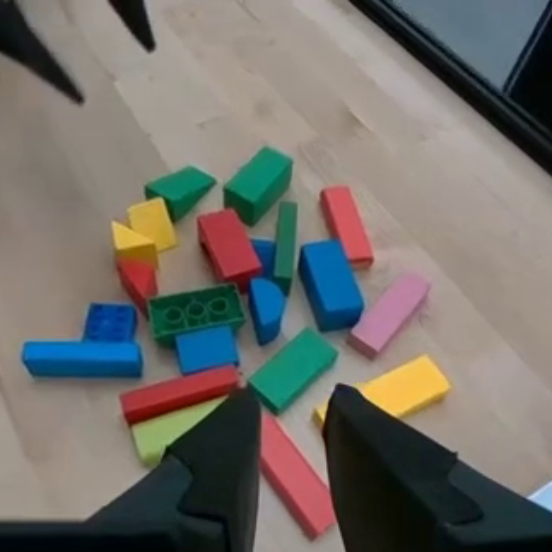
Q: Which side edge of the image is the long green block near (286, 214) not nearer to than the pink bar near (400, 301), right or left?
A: right
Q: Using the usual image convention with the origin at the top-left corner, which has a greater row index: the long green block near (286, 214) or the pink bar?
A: the pink bar
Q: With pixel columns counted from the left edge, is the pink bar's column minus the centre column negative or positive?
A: positive
